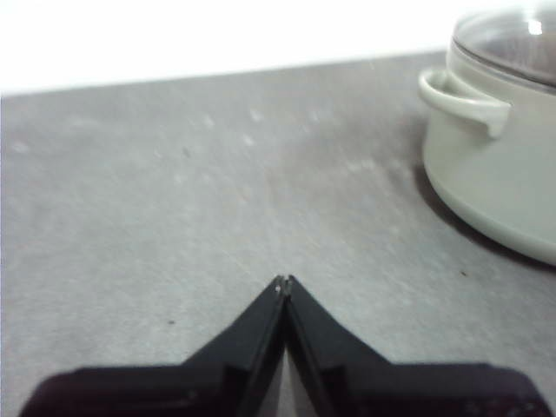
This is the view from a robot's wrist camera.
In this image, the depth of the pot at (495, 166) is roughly 275 mm.
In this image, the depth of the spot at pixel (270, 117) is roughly 534 mm.
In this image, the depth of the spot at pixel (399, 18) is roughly 677 mm.
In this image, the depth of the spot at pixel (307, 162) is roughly 438 mm.
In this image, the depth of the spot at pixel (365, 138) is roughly 475 mm.
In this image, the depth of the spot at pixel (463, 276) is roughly 298 mm.
